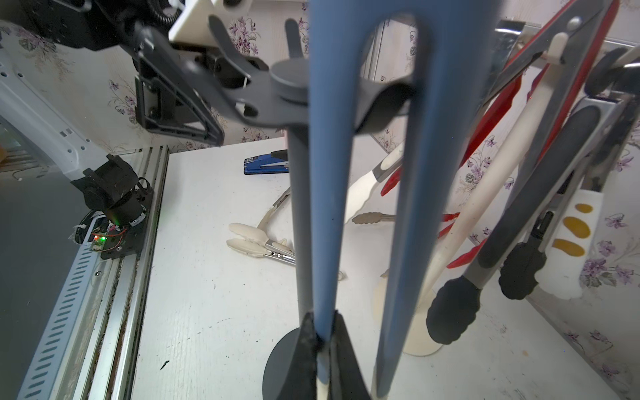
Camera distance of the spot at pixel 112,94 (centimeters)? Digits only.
63.4

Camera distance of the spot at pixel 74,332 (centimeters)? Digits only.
37.3

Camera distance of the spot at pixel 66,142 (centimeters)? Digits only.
39.0

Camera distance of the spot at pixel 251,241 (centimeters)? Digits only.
50.0

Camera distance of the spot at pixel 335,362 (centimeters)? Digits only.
6.9

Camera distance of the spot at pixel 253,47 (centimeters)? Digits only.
68.2

